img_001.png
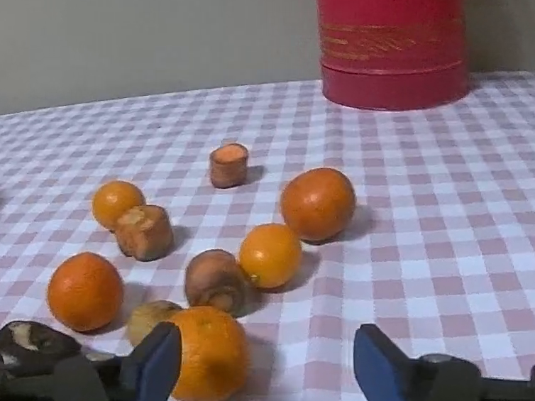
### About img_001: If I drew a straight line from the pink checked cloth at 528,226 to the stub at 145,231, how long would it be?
21.9 cm

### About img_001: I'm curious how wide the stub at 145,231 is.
3.3 cm

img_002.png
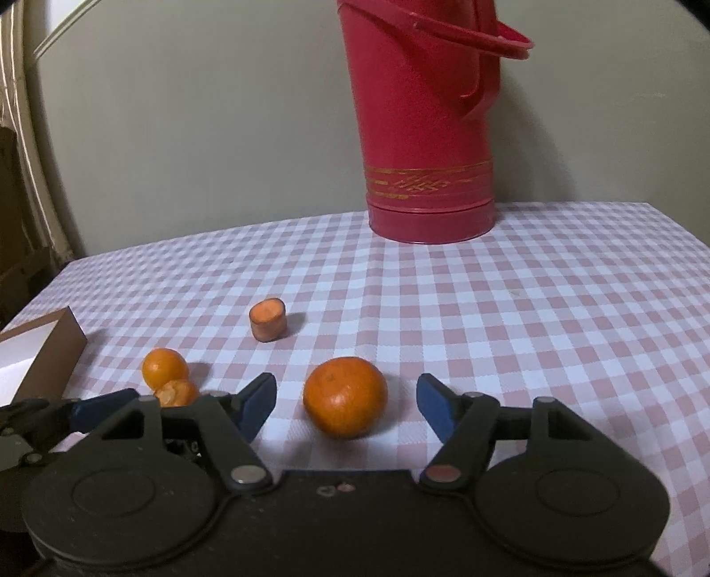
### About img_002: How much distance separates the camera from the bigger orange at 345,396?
14.3 cm

